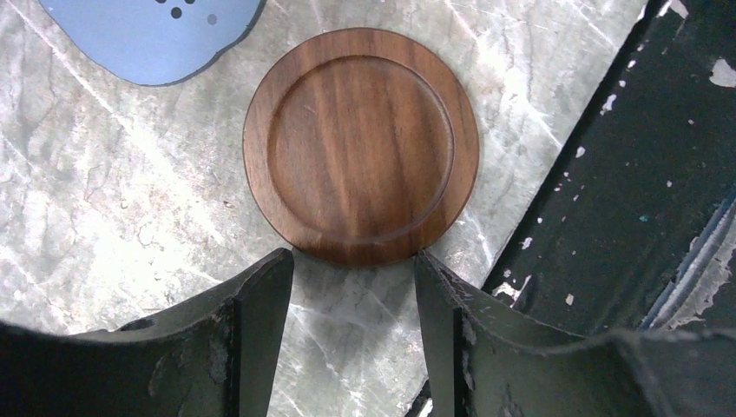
Query: What left-right shift would put the TCP in line with the black base rail near <625, 174>, in mm? A rough figure will do. Answer in a sentence.
Result: The off-center distance of the black base rail near <625, 174> from the gripper centerline is 107 mm to the right.
Query: How far should the end effector advance along its axis to be level with the black base rail near <625, 174>, in mm? A rough figure will do. Answer in a sentence.
Result: The approach-axis offset between the TCP and the black base rail near <625, 174> is 23 mm.
Query: Must the jaws be moved left so they line up with the blue coaster near <156, 35>?
Result: Yes
Query: By how much should the gripper move forward to bring its tips level with the blue coaster near <156, 35>, in mm? A rough figure will do. Answer in a sentence.
Result: Ignoring sideways offset, the blue coaster near <156, 35> is ahead of the fingertips along the gripper's axis by 62 mm.
